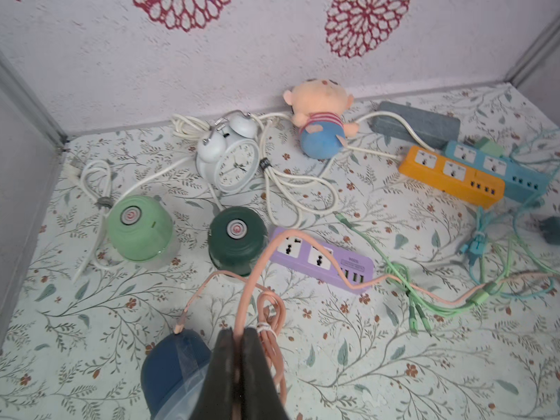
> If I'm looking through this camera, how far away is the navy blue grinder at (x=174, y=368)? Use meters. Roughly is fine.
Its depth is about 0.24m.
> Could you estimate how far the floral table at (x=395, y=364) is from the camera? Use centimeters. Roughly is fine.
About 35cm from the camera.
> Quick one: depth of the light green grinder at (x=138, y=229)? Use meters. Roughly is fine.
I'd say 0.29m.
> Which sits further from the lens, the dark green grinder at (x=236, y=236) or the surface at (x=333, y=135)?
Looks like the surface at (x=333, y=135).
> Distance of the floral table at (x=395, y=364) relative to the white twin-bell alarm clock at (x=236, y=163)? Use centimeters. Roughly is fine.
Estimated: 36cm.
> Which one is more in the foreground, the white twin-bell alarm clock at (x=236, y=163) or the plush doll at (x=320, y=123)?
The white twin-bell alarm clock is closer to the camera.
